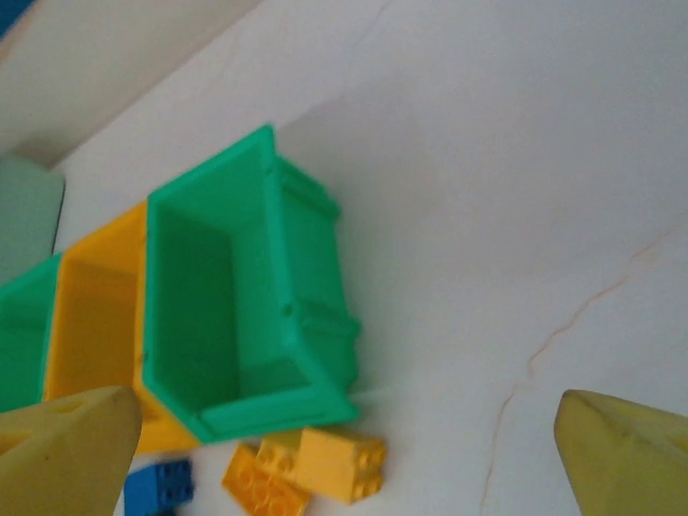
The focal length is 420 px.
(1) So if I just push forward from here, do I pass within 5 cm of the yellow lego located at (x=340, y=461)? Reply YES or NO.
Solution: NO
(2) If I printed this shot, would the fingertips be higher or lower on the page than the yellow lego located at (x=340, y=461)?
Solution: higher
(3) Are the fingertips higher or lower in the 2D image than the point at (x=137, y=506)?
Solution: higher
